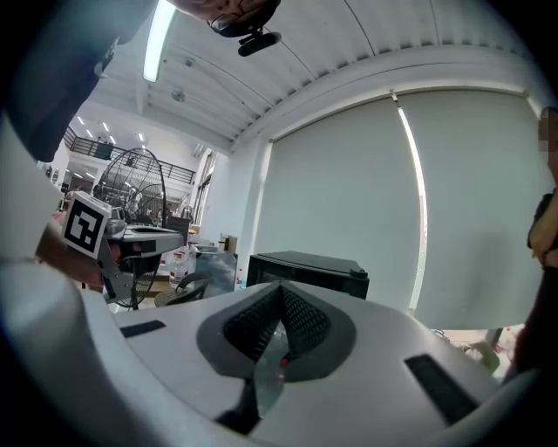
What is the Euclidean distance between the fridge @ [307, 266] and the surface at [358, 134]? Between the fridge @ [307, 266] and the surface at [358, 134], the distance is 1.37m.
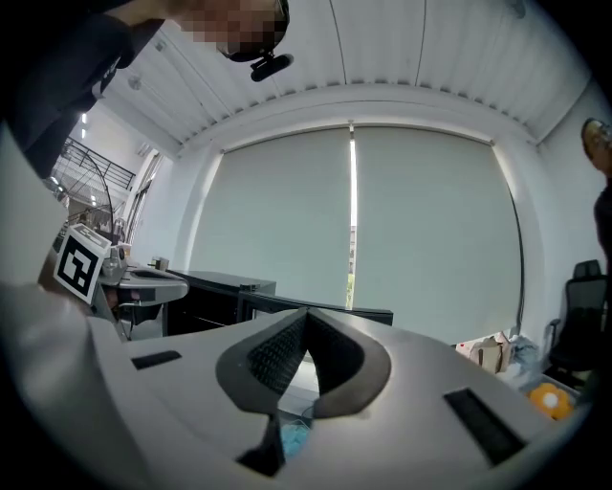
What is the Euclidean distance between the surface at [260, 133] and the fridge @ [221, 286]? Between the surface at [260, 133] and the fridge @ [221, 286], the distance is 1.91m.
